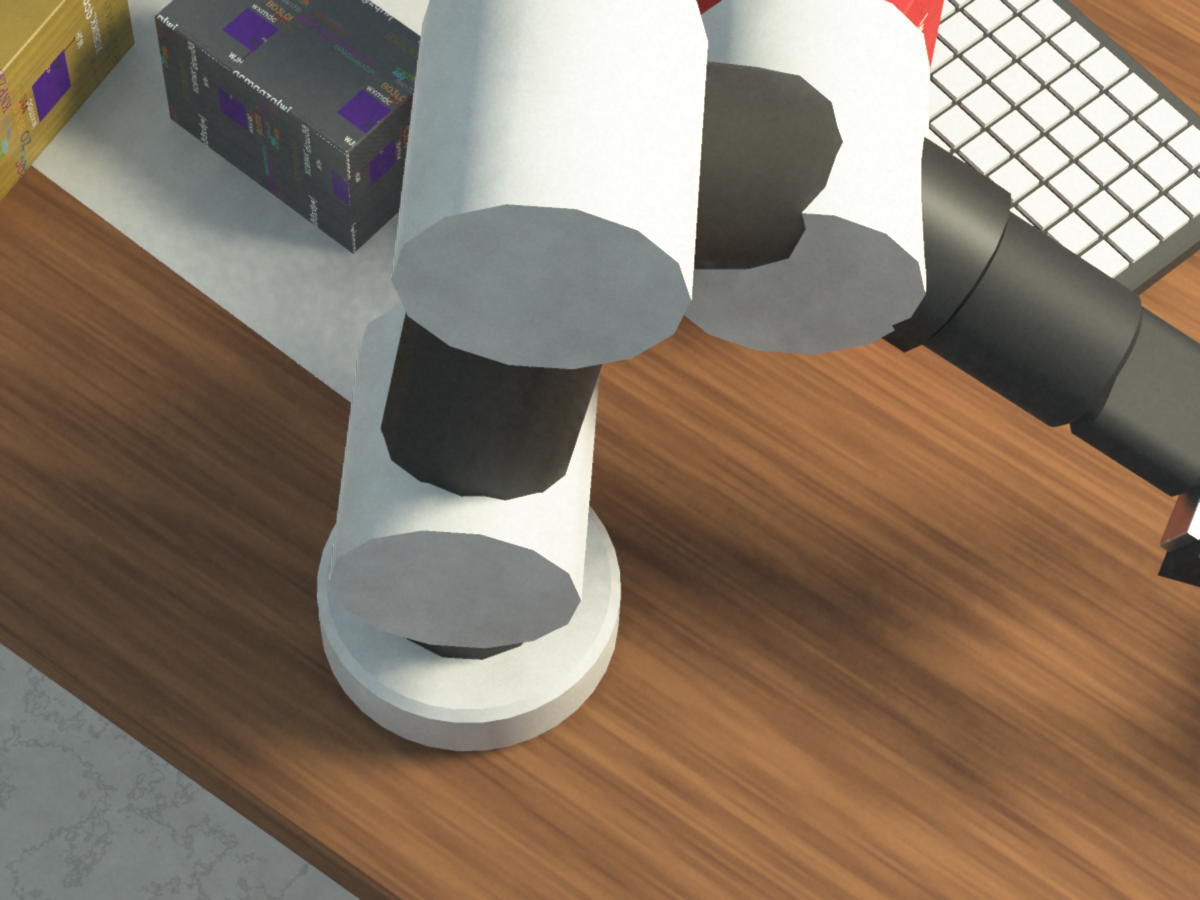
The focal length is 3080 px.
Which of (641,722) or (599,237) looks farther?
(641,722)

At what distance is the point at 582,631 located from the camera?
1.243m

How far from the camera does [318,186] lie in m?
1.347

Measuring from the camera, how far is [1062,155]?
54.72 inches

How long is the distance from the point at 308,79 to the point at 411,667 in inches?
10.53

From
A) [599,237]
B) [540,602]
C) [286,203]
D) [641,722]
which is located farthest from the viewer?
[286,203]

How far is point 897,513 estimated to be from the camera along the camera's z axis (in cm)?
131.5

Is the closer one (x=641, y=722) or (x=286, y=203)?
(x=641, y=722)

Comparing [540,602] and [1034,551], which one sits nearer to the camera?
[540,602]

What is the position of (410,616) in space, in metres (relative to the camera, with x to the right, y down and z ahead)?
(-0.072, 0.063, 1.172)

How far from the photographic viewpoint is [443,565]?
3.721ft

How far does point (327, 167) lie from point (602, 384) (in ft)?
0.497

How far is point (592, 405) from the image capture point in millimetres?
1185

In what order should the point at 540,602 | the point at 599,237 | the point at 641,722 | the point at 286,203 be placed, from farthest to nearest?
the point at 286,203, the point at 641,722, the point at 540,602, the point at 599,237

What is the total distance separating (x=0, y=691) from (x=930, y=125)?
110.1 cm

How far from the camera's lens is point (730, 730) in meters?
1.262

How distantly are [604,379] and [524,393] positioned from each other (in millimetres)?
290

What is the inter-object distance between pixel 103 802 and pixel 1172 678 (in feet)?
3.710

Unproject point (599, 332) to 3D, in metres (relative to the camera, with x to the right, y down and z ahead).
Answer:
(0.000, -0.038, 0.988)

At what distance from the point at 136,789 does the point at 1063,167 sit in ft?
3.511

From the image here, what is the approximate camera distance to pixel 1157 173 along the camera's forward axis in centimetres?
138.6

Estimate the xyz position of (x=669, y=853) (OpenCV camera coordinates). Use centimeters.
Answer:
(2.8, 16.2, 123.4)

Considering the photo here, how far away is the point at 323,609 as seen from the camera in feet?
4.093
